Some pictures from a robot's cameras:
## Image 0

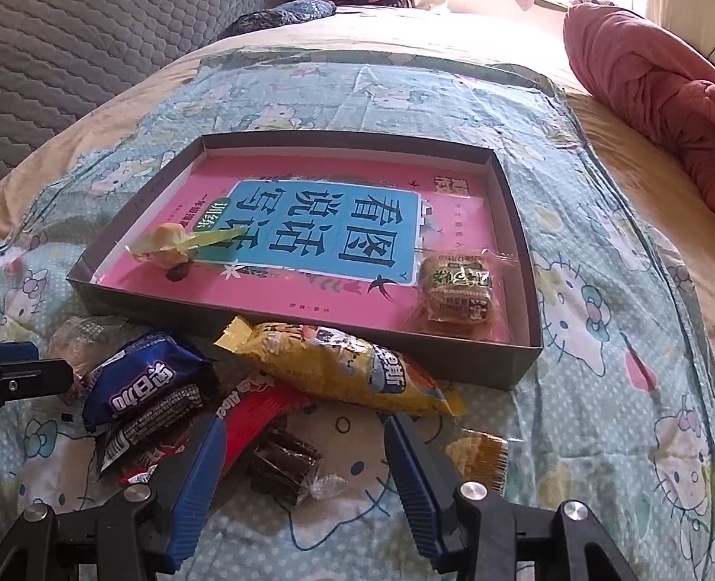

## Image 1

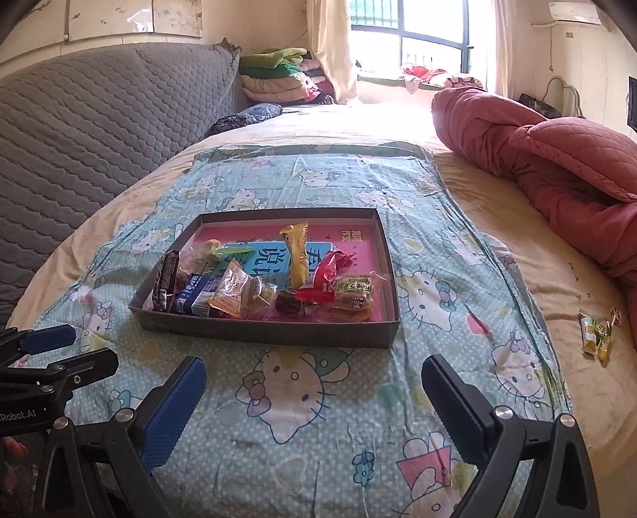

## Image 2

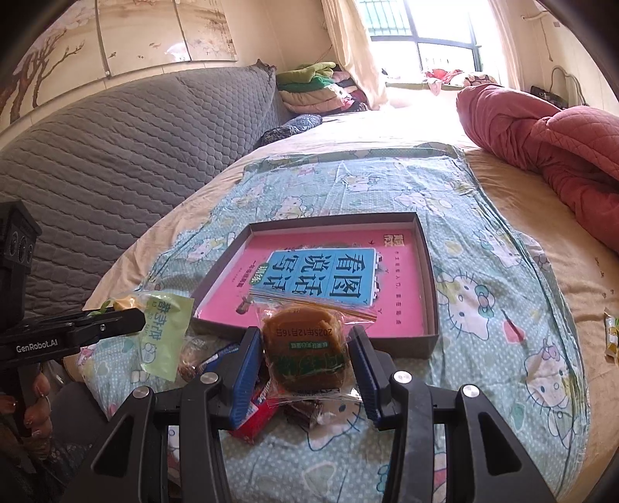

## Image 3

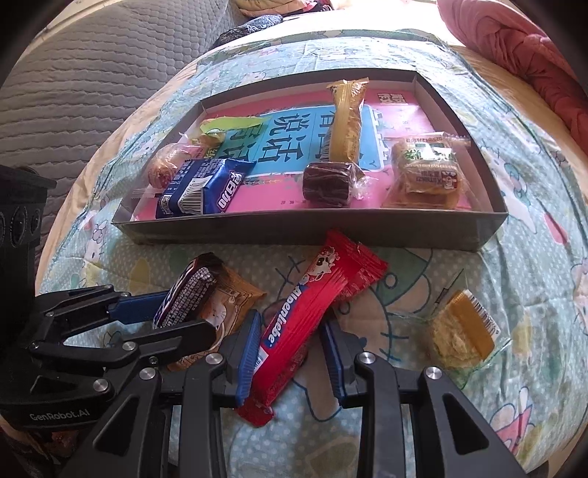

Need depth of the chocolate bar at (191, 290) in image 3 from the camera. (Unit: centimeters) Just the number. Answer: 11.8
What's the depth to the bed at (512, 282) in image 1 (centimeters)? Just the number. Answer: 30.1
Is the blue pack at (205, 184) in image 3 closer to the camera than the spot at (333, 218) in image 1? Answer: Yep
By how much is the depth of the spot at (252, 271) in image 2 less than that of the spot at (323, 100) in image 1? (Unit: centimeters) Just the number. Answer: 135.8
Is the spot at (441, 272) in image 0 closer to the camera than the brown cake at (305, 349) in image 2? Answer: Nope
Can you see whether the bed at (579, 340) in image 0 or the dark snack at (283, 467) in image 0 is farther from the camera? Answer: bed
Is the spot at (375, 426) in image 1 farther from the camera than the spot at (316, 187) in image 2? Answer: Nope
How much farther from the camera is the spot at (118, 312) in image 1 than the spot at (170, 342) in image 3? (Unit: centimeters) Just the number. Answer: 17.6
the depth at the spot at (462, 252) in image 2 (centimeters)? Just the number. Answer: 29.5
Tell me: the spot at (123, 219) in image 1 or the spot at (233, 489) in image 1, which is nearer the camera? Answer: spot at (233, 489) in image 1
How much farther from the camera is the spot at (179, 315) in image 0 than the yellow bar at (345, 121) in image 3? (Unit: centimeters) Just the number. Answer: 5.5
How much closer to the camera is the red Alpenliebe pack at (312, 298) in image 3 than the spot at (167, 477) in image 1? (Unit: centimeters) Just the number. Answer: 2.9
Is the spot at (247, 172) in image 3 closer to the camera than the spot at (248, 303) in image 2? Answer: Yep
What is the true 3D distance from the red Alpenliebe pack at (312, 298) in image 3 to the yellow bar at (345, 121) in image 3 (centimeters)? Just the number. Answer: 12.1
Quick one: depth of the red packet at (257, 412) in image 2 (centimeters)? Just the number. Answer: 17.5
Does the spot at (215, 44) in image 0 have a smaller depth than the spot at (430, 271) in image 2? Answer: Nope
